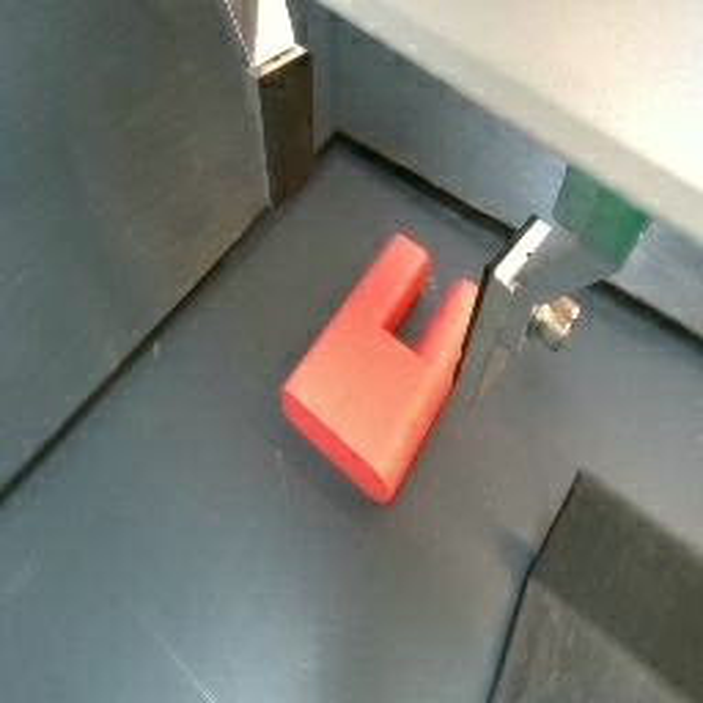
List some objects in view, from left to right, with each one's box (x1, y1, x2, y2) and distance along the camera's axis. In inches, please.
red plastic block: [280, 233, 478, 503]; 7.8 in
dark gray block: [494, 475, 703, 703]; 6.7 in

